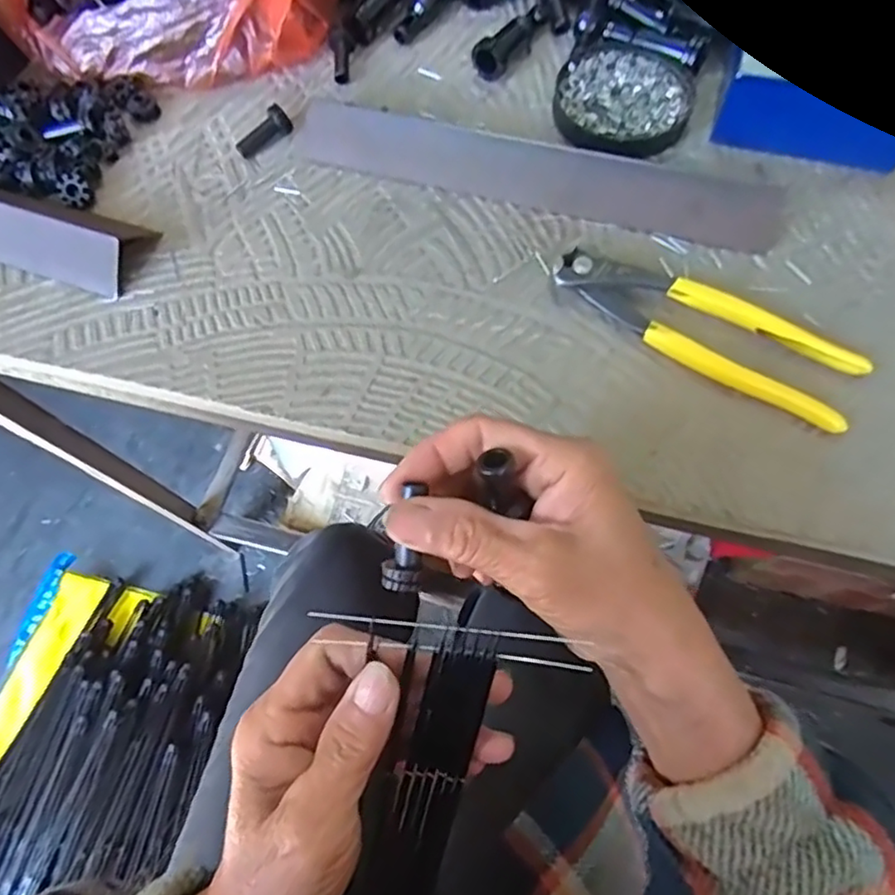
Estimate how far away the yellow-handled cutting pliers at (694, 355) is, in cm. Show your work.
Edge pixels: (554, 280), (841, 416)
Actual span across the line of sight ≈ 16.8 cm
Span in the image = sqrt((841 - 554)^2 + (416 - 280)^2) = 318 px
Focal length ≈ 640 px
Depth = focal length * actual span / span in the image = 640 * 16.8 / 318 = 33.8 cm
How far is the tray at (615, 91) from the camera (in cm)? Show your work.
Edge pixels: (552, 99), (695, 99)
Actual span across the line of sight ≈ 9.0 cm
Span in the image = 695 - 552 = 143 px
Depth = focal length * actual span / span in the image = 640 * 9.0 / 143 = 40.3 cm
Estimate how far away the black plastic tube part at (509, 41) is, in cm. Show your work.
Edge pixels: (475, 68), (545, 19)
Actual span across the line of sight ≈ 5.6 cm
Span in the image = sqrt((545 - 475)^2 + (68 - 19)^2) = 85 px
Depth = focal length * actual span / span in the image = 640 * 5.6 / 85 = 42.2 cm
